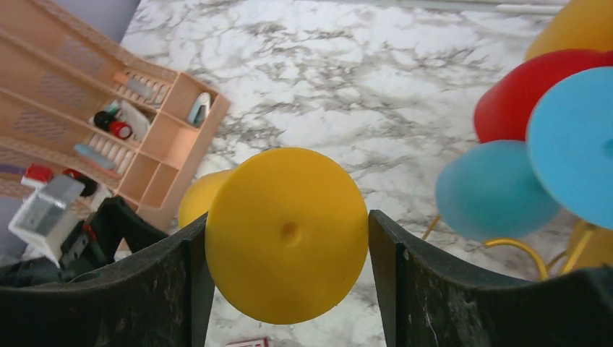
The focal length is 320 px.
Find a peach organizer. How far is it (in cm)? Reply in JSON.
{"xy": [62, 61], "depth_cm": 61.4}
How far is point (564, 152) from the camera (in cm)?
13.6
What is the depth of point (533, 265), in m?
0.420
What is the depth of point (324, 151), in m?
0.547
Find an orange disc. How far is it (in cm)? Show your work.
Position in the image: (286, 243)
Edges: (286, 148), (286, 323)
Size in pixels = 323 - 148 = 175 px
Actual size ≈ 7.1 cm
Depth = focal length × actual size / size in pixels = 320 × 7.1 / 175 = 13.0 cm
